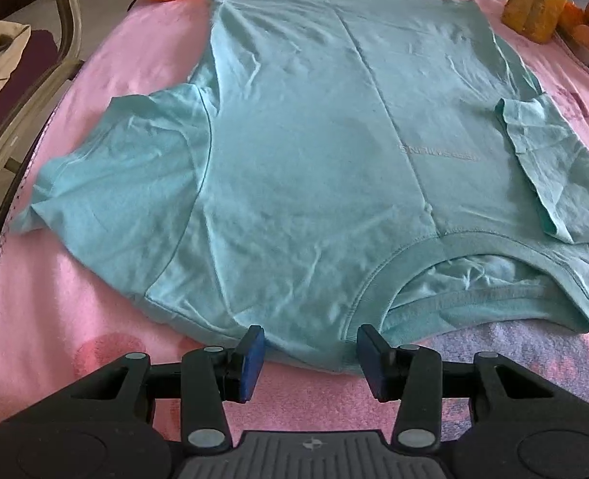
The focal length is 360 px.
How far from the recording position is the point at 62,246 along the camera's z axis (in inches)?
7.84

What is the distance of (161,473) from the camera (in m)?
0.048

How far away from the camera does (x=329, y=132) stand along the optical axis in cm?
24.8

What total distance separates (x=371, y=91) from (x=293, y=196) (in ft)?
0.434

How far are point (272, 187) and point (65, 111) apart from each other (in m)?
0.234

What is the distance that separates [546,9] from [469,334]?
503 mm

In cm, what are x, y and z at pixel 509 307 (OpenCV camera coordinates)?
(12.4, 3.9, 17.8)

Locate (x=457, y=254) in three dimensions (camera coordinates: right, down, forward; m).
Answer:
(0.095, 0.008, 0.195)

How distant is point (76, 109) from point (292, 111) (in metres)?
0.208

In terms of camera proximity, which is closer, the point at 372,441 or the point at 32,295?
the point at 372,441

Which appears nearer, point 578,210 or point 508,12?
point 578,210

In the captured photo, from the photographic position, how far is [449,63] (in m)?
0.315

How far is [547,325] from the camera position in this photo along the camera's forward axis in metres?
0.172

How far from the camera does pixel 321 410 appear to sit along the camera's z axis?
153mm

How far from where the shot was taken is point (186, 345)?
16.9cm

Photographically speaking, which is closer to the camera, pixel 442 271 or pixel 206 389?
pixel 206 389

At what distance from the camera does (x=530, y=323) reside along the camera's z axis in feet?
0.571

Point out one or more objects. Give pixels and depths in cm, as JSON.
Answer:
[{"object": "pink blanket", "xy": [98, 349], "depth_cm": 16.5}]
